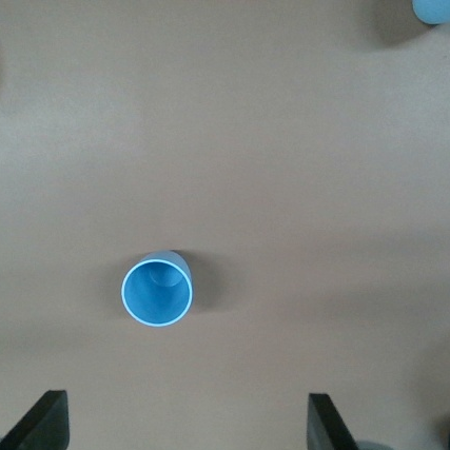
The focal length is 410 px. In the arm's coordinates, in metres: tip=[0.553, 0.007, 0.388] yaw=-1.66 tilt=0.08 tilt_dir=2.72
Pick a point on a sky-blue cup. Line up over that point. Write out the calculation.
Sky-blue cup: at (156, 290)
Going straight down, the gripper lands at: (215, 242)
Error right in the image ~ -0.078 m
Error up in the image ~ -0.059 m
Image right, in the arm's axes = (cos(yaw), sin(yaw)) = (cos(-1.66), sin(-1.66)) = (-0.089, -0.996)
Image up, in the arm's axes = (-sin(yaw), cos(yaw)) = (0.996, -0.089)
Move = error right * image right + error up * image up = -0.078 * (-0.089, -0.996) + (-0.059) * (0.996, -0.089) = (-0.052, 0.083) m
Target = tip + move = (0.553, 0.007) + (-0.052, 0.083) = (0.501, 0.090) m
Distance to move = sqrt((-0.052)**2 + 0.083**2) = 0.098 m
Already lined up (within 0.02 m)? 0.098 >= 0.02, so no
